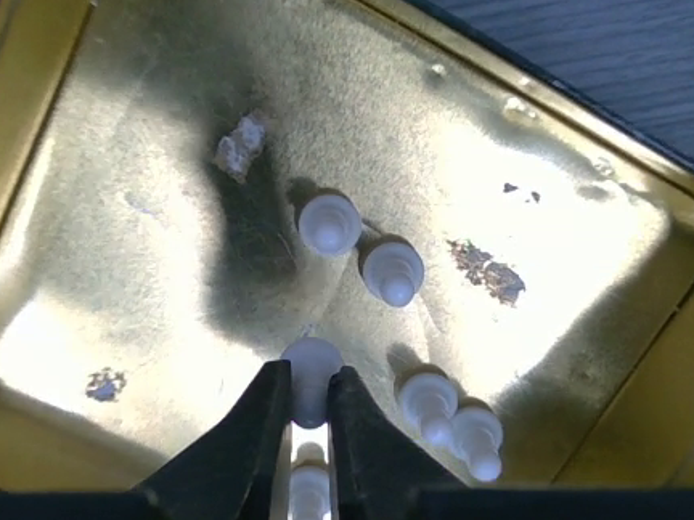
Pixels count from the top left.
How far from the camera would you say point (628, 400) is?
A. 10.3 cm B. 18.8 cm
B.
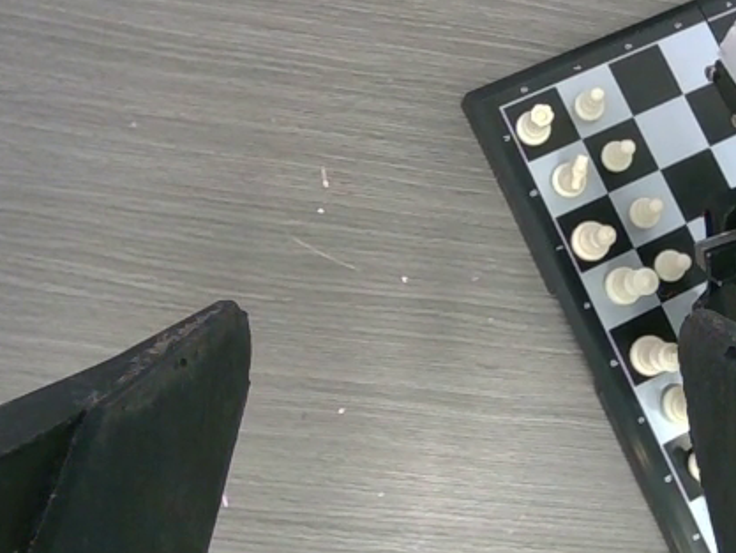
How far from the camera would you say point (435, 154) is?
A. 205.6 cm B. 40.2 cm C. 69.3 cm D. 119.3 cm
B.
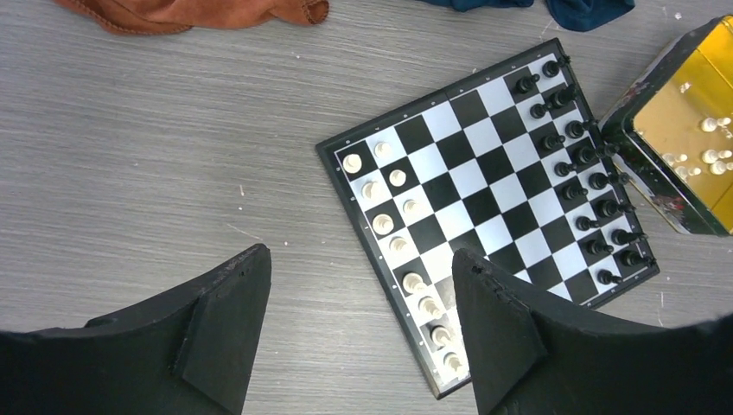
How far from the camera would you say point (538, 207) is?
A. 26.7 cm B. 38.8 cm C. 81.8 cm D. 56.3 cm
B.
